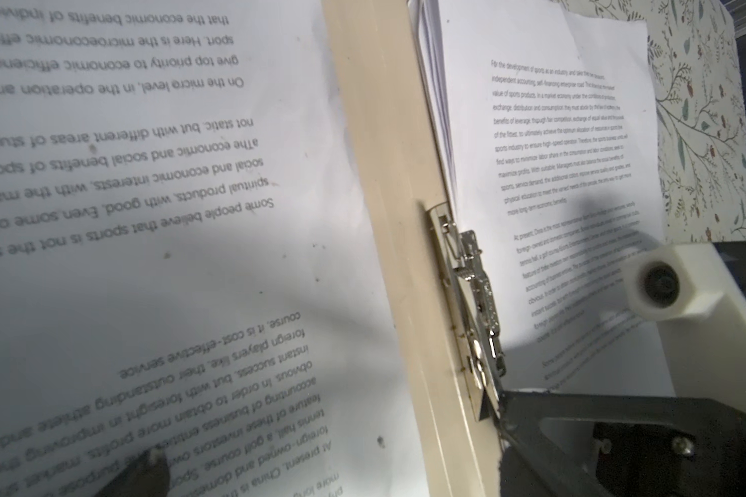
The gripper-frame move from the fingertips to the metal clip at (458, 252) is 6.0cm right, 2.5cm up and 8.1cm forward.
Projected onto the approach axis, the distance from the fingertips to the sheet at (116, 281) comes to 2.2cm.
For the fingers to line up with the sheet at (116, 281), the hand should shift 5.9cm left.
